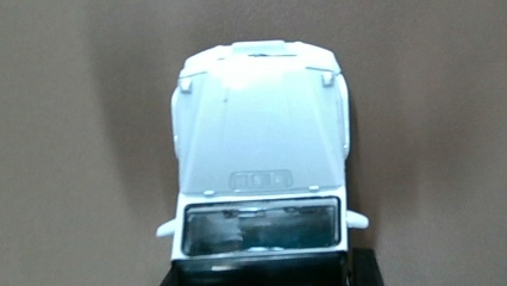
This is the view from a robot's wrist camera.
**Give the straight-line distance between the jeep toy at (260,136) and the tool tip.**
about 6.4 cm

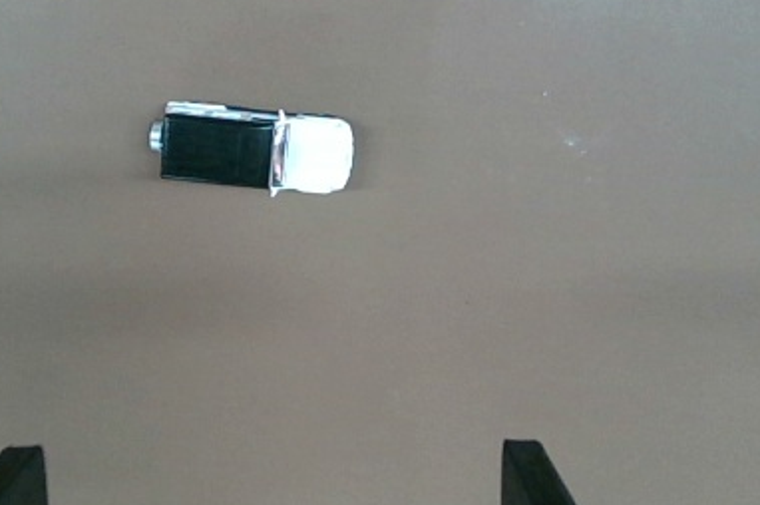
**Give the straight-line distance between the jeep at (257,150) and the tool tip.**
about 34.5 cm

